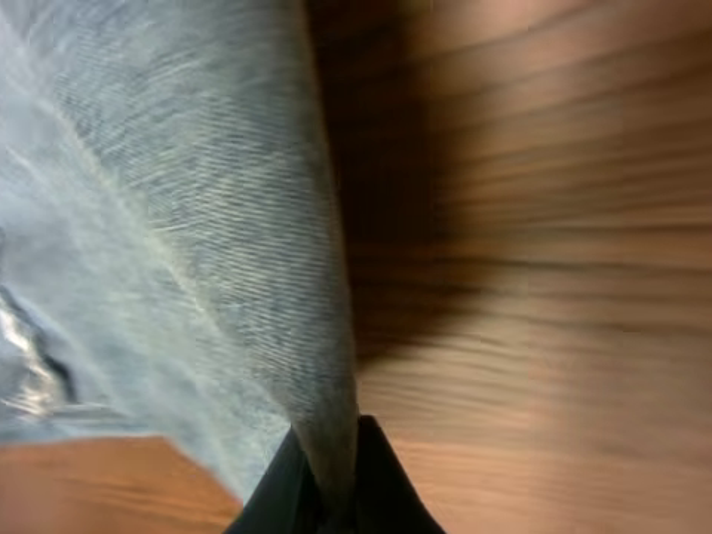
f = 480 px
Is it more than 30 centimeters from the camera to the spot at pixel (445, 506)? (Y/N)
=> N.
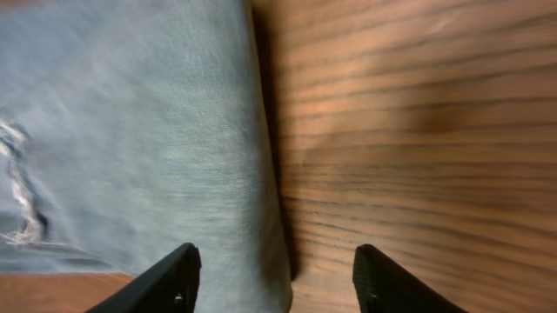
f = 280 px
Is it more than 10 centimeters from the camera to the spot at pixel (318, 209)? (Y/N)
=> Y.
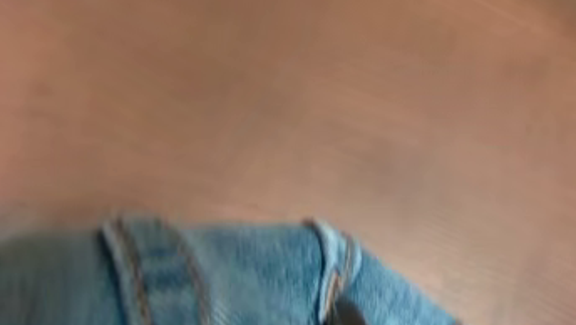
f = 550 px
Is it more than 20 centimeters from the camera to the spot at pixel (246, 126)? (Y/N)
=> Y.
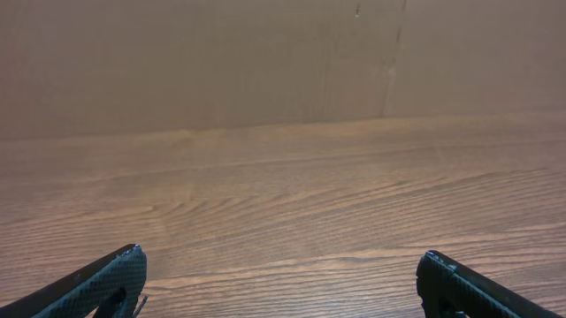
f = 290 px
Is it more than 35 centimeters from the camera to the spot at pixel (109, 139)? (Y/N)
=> Y.
